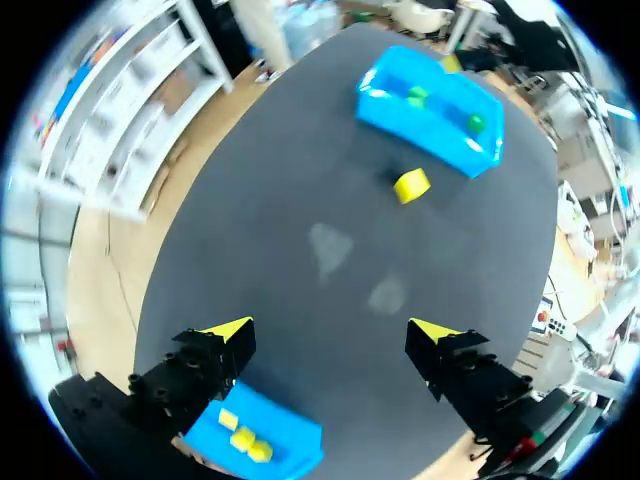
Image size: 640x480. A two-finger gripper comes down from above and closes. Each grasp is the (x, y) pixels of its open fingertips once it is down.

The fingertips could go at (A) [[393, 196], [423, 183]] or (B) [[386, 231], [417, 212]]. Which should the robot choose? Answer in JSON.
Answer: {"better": "A", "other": "misses"}

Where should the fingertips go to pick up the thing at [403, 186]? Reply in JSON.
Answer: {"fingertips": [[399, 166], [428, 207]]}

